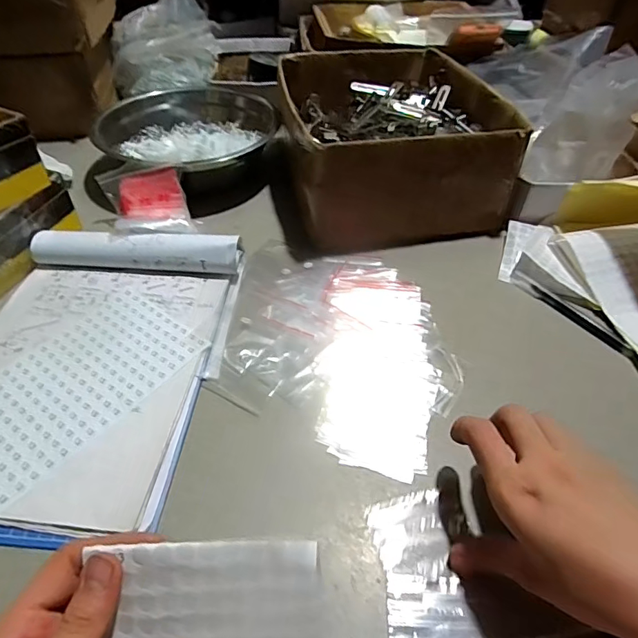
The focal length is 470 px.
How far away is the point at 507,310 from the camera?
0.500 metres

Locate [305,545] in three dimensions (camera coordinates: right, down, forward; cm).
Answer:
(-0.7, 11.5, 24.1)

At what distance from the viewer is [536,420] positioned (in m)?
0.311

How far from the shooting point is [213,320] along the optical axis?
462mm

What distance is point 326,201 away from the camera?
52.2 cm

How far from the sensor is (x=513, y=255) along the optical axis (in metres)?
0.545

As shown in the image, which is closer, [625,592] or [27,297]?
[625,592]

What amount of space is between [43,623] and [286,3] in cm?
97.8

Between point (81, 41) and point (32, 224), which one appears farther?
point (81, 41)

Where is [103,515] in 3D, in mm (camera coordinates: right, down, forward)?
(-149, 136, 328)

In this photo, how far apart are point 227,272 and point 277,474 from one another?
0.226 metres

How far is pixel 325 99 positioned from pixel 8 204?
1.539 ft

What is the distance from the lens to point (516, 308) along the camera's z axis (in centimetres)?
50.0

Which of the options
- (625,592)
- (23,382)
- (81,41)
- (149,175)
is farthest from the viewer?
(81,41)

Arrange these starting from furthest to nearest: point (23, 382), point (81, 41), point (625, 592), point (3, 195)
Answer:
1. point (81, 41)
2. point (3, 195)
3. point (23, 382)
4. point (625, 592)

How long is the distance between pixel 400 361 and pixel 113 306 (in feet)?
0.938

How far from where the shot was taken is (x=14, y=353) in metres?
0.424

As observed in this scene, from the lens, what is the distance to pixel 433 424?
393 millimetres

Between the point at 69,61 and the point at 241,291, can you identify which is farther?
the point at 69,61

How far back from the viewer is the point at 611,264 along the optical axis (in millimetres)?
499

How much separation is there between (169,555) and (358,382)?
0.219 metres

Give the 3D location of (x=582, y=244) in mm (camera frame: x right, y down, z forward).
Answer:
(285, -80, 513)

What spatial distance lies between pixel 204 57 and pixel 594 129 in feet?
2.040
